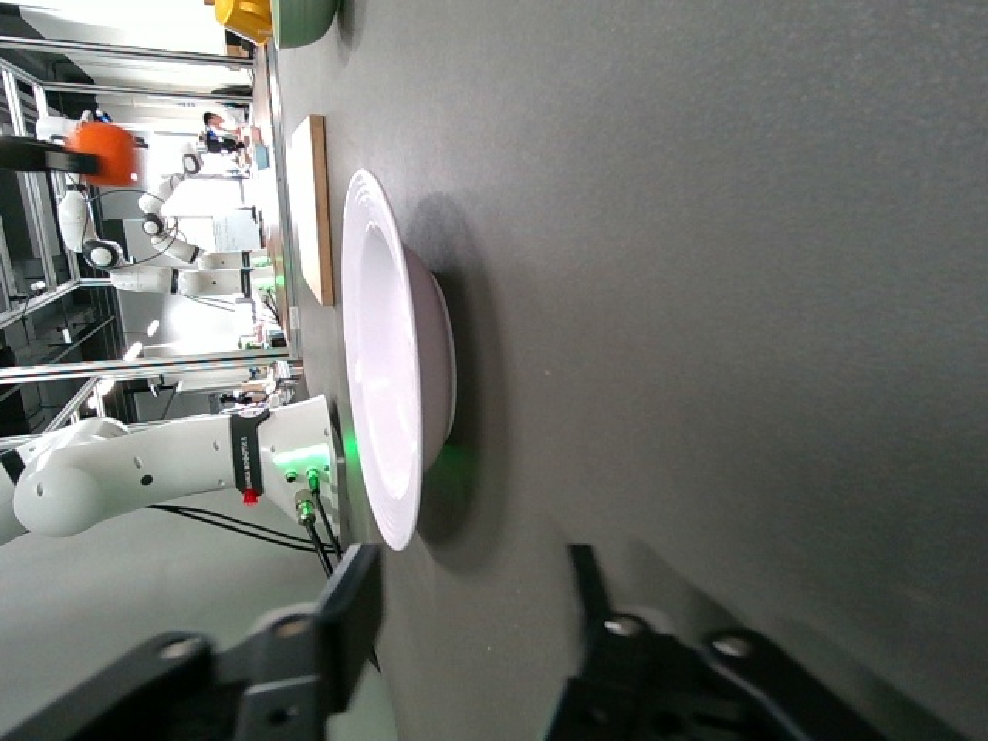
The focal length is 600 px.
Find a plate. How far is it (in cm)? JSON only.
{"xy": [389, 363], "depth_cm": 40.7}
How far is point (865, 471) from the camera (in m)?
0.104
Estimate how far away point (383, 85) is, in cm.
41.1
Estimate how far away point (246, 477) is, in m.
0.855
